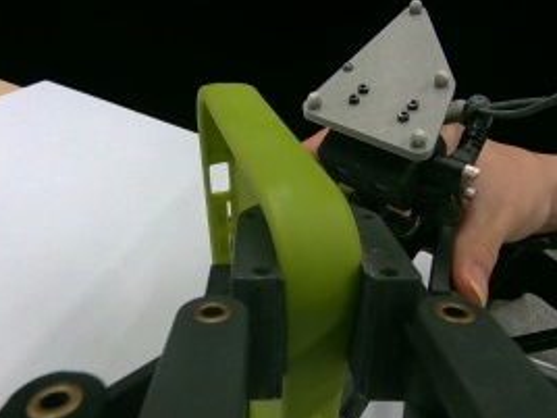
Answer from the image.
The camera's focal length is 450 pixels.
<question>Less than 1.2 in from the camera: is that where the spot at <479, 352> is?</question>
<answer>No.</answer>
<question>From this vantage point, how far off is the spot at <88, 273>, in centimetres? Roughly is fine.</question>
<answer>About 32 cm.</answer>
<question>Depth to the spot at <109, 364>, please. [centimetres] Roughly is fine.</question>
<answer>27 cm from the camera.</answer>
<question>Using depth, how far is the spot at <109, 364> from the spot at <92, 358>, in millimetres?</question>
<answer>11 mm or so.</answer>
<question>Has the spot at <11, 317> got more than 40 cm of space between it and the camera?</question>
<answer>No.</answer>
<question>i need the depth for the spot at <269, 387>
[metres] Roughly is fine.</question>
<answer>The depth is 0.08 m.</answer>
